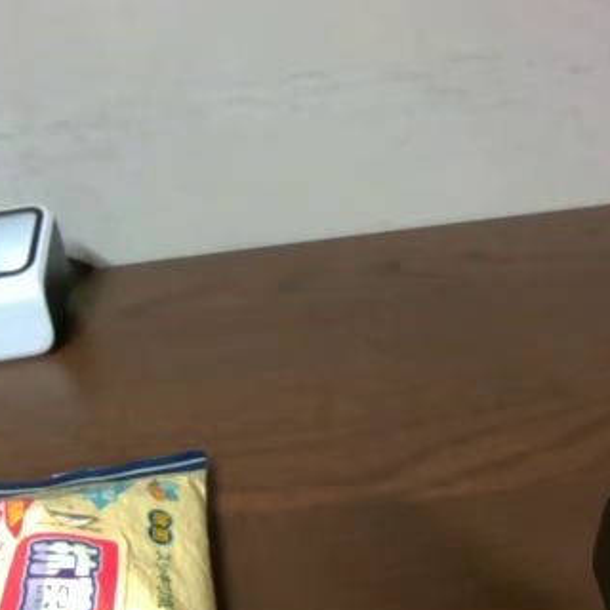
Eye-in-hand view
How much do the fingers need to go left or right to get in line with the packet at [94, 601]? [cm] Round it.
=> left by 7 centimeters
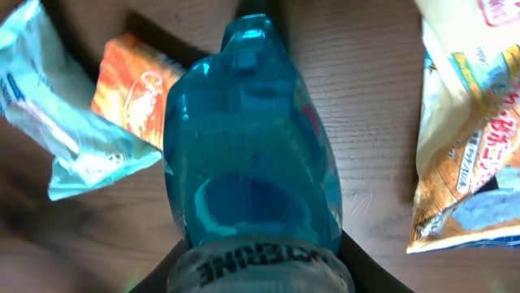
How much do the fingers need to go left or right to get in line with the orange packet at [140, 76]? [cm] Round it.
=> left by 7 centimeters
